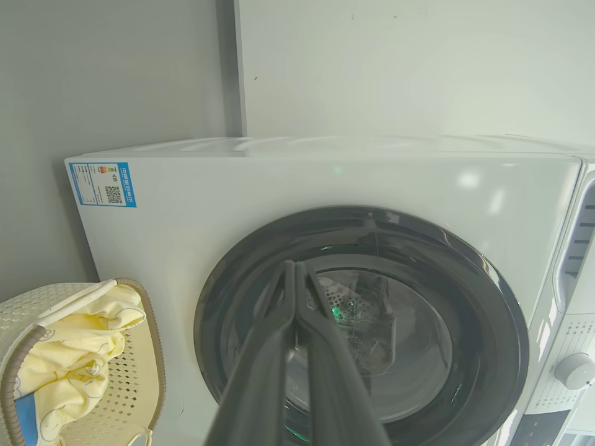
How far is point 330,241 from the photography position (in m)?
0.29

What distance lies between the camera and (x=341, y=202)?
0.28m

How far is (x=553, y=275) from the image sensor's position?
11.67 inches

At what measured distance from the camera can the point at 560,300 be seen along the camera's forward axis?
0.32 meters

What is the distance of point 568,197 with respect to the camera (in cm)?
25.2

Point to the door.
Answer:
(487, 310)

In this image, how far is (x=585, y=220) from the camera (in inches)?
10.40

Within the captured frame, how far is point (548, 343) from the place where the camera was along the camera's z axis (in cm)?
34.9

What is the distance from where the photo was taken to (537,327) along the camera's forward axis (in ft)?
1.10
